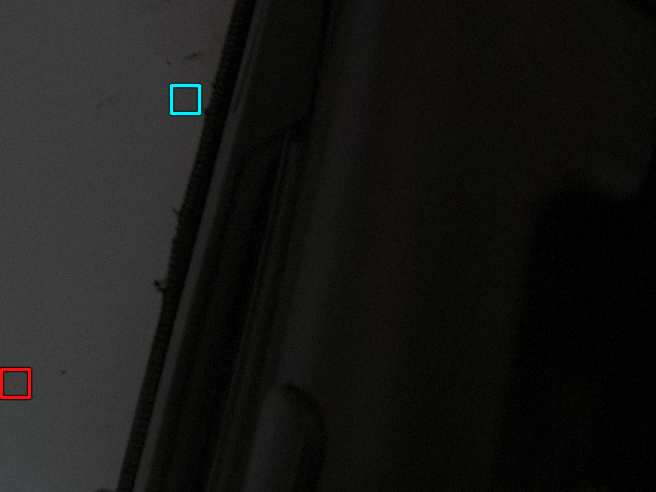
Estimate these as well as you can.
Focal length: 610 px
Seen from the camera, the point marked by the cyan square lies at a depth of 25.7 centimeters.
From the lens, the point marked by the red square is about 24.5 centimeters away.
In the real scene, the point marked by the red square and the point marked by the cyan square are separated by 12.2 centimeters, point to point.
